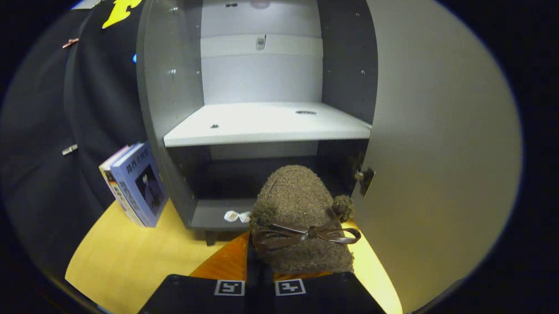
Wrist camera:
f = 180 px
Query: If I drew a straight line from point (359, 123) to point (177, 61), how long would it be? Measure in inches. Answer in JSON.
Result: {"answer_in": 14.0}
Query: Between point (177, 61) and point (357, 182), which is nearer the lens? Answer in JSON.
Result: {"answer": "point (177, 61)"}
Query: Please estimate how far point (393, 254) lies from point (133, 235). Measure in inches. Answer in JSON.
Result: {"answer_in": 23.4}
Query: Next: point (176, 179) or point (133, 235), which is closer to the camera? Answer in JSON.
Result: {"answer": "point (176, 179)"}
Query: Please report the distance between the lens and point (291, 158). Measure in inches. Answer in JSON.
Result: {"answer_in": 21.2}
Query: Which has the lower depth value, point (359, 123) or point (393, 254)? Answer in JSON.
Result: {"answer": "point (393, 254)"}
